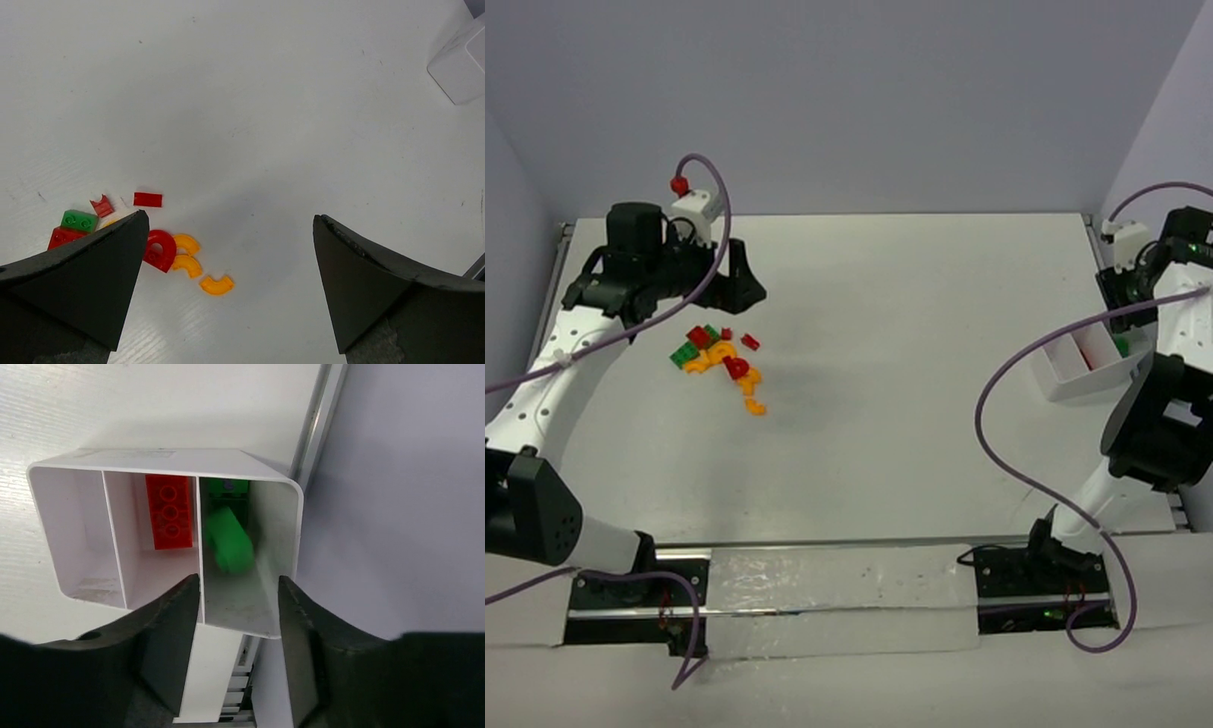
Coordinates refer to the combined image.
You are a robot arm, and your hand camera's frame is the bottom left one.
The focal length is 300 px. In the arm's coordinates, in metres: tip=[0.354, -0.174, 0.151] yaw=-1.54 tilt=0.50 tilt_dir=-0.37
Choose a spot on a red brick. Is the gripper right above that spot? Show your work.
Red brick: at (167, 513)
Spot straight below the gripper: (219, 525)
Offset right in the picture ≈ -0.040 m
Offset up in the picture ≈ 0.002 m
Picture right, in the arm's axes = (cos(yaw), sin(yaw)) = (cos(-1.54), sin(-1.54)) = (0.031, -1.000)
Picture up, in the arm's axes = (-sin(yaw), cos(yaw)) = (1.000, 0.031)
Move = offset right × picture right + offset up × picture up = -0.040 × (0.031, -1.000) + 0.002 × (1.000, 0.031) = (0.001, 0.040) m
New position = tip + move = (0.354, -0.174) + (0.001, 0.040) = (0.355, -0.134) m
Length of the move = √(0.001² + 0.040²) = 0.040 m
Lined up (within 0.02 m)? 0.040 ≥ 0.02, so no
